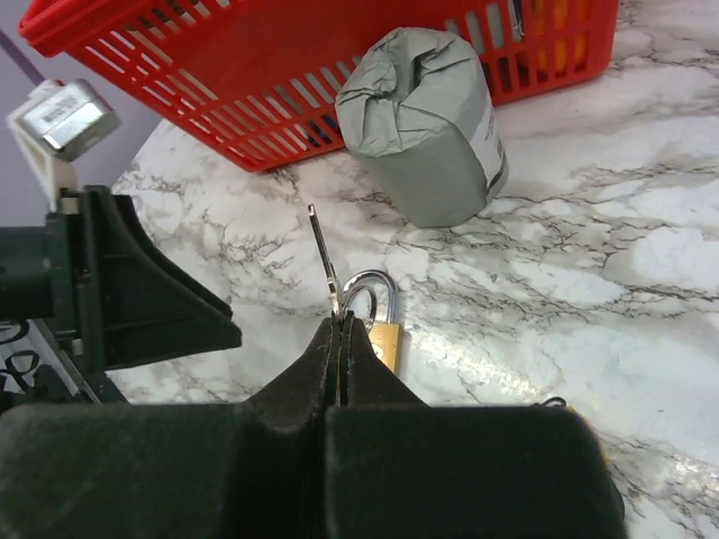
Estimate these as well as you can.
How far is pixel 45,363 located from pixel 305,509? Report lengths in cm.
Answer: Roughly 63.4 cm
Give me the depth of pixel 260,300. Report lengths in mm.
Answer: Roughly 437 mm
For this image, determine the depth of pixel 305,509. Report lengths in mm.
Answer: Roughly 62 mm
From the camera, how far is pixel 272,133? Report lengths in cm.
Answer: Roughly 44.3 cm
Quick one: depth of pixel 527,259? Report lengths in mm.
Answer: Roughly 329 mm
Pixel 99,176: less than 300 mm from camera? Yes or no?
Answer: No
